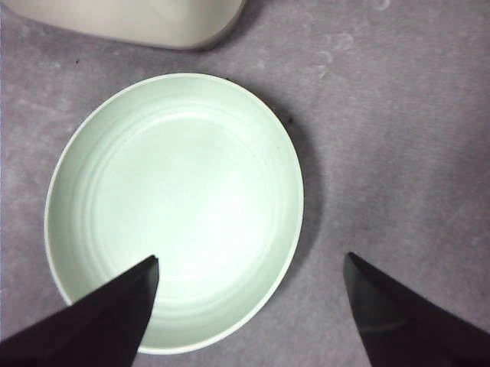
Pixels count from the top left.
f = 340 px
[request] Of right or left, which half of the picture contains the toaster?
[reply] left
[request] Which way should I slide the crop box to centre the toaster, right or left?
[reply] left
